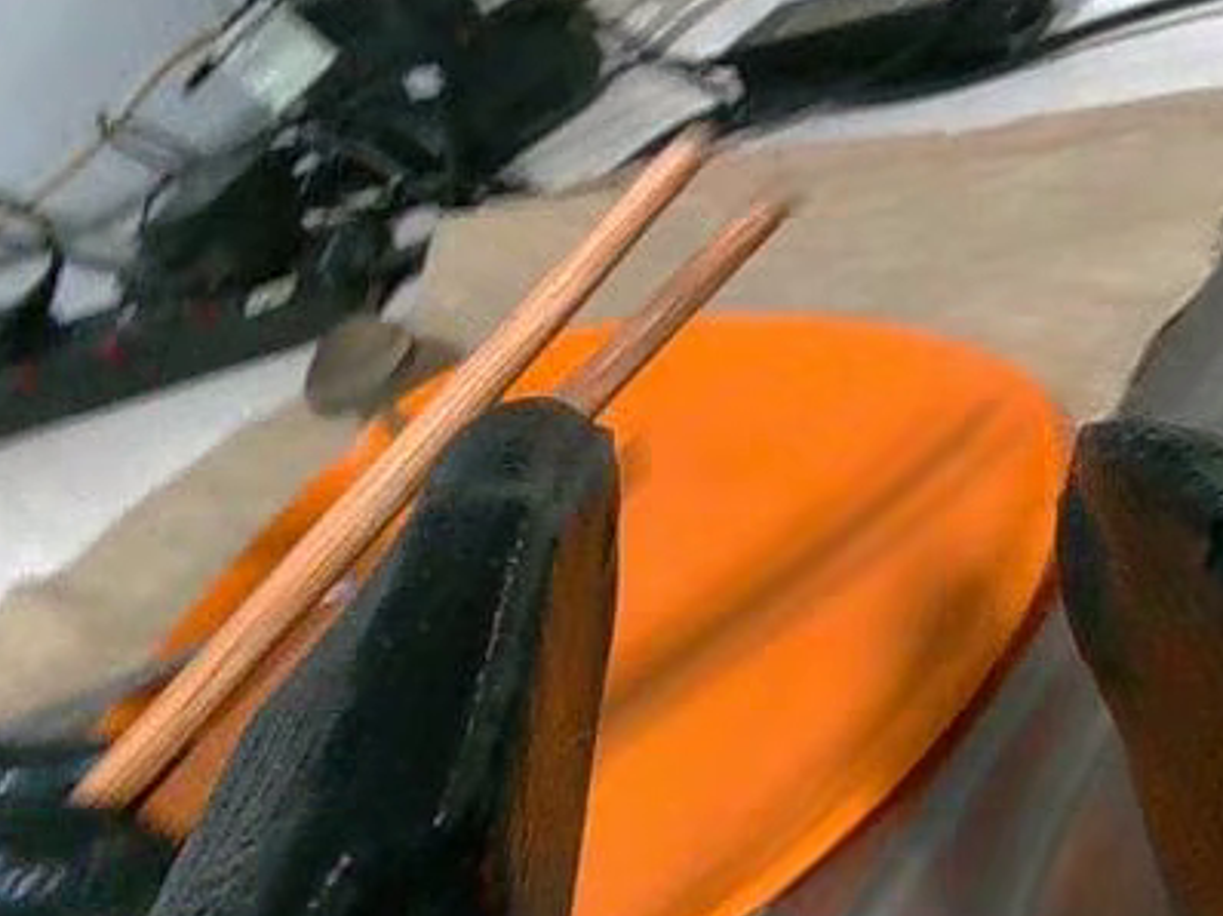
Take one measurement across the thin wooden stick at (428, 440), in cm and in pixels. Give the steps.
Physical size ≈ 11.2 cm
Endpoints: (96, 804), (708, 135)
Size in pixels = sqrt((708 - 96)^2 + (804 - 135)^2) = 907 px
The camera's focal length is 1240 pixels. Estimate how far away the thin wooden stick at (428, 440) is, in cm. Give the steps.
Depth = focal length * physical size / size in pixels = 1240 * 11.2 / 907 = 15.3 cm
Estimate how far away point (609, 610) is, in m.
0.093
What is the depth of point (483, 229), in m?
0.517
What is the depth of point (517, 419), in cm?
9.4
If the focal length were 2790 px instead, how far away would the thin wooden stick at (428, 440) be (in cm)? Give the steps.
Depth = focal length * physical size / size in pixels = 2790 * 11.2 / 907 = 34.5 cm
